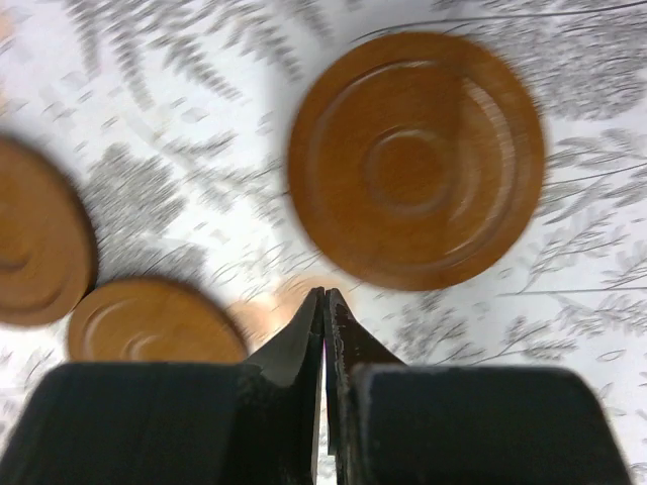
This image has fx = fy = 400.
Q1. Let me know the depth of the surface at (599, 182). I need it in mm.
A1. 168 mm.

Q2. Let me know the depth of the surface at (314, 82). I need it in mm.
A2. 169 mm.

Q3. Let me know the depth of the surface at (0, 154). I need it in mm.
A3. 191 mm.

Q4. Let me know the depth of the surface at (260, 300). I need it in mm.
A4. 210 mm.

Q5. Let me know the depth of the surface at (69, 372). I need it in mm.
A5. 34 mm.

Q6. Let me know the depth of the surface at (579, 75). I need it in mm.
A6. 155 mm.

